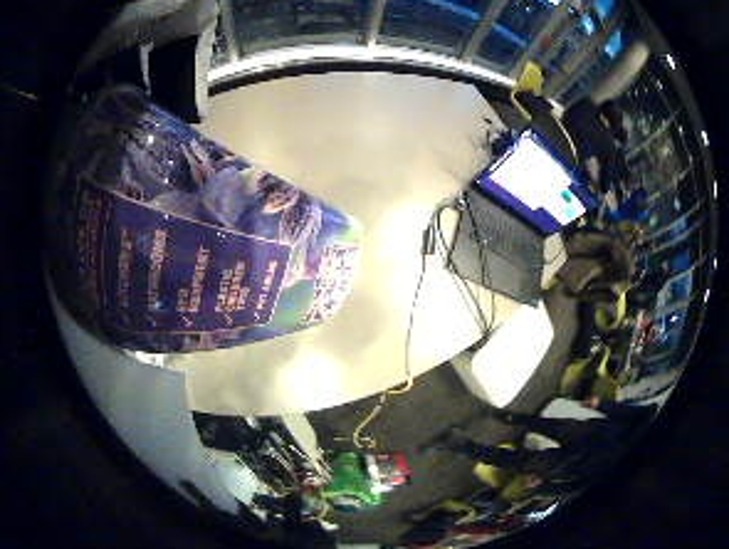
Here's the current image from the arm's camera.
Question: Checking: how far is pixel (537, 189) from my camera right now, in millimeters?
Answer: Roughly 328 mm.

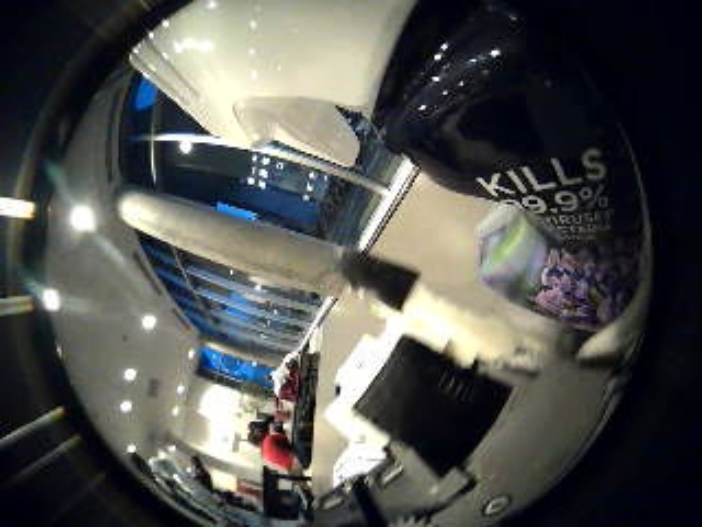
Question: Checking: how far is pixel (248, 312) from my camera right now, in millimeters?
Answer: Roughly 3590 mm.

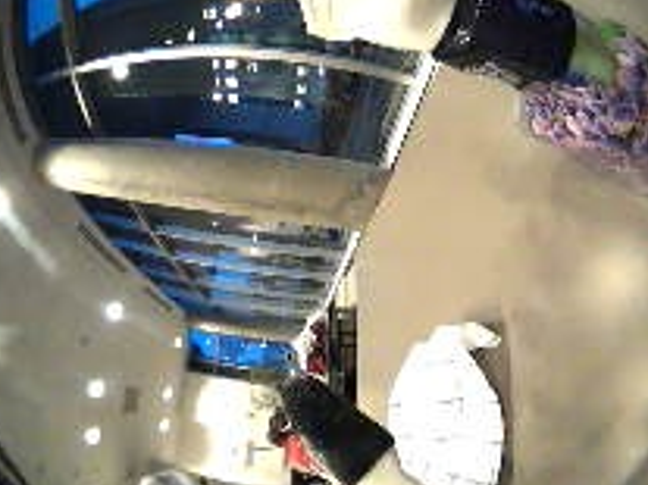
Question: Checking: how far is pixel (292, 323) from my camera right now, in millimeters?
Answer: Roughly 6489 mm.

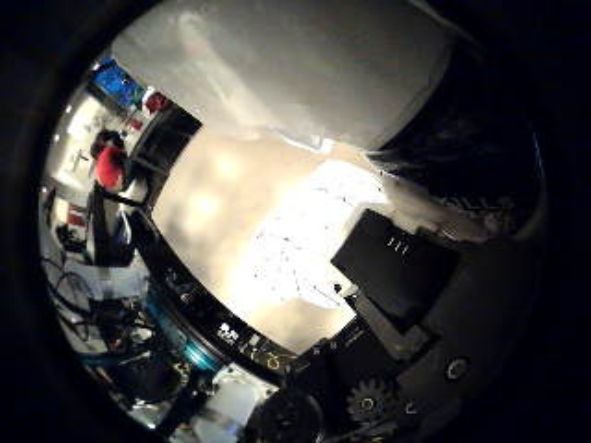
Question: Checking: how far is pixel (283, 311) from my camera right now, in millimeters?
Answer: Roughly 270 mm.

